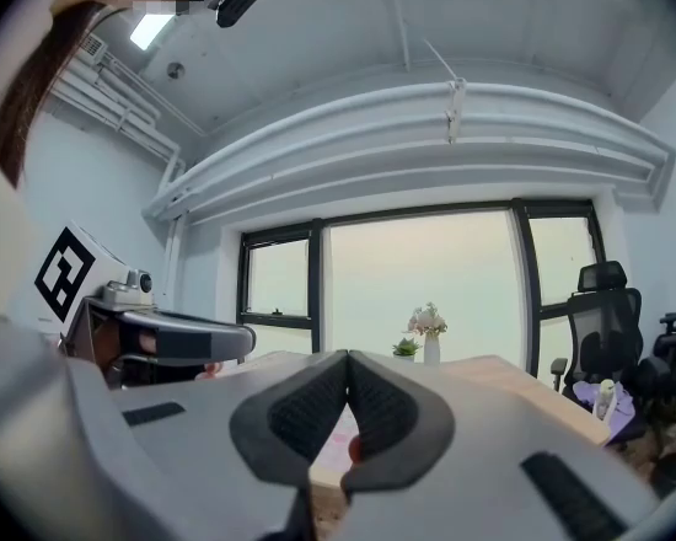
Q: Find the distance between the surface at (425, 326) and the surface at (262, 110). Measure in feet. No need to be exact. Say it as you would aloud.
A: Eight feet
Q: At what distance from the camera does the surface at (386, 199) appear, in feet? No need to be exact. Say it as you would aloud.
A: Four feet
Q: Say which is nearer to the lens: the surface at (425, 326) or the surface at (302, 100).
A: The surface at (425, 326)
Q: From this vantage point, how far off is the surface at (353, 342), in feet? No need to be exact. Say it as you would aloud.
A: Five feet
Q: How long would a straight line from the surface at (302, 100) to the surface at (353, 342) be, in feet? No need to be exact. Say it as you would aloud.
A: Eight feet
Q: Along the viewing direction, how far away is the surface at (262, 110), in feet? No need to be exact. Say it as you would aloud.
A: Five feet
